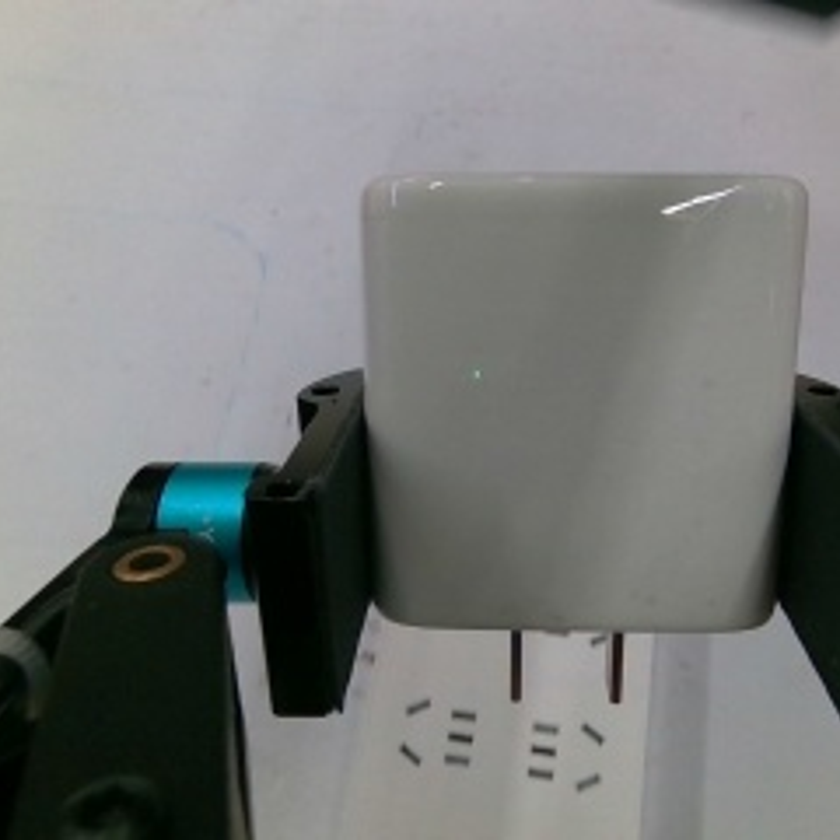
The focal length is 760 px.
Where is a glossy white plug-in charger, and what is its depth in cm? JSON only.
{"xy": [586, 295], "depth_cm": 8.1}
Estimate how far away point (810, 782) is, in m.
0.246
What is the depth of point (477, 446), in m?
0.084
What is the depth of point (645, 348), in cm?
8.2
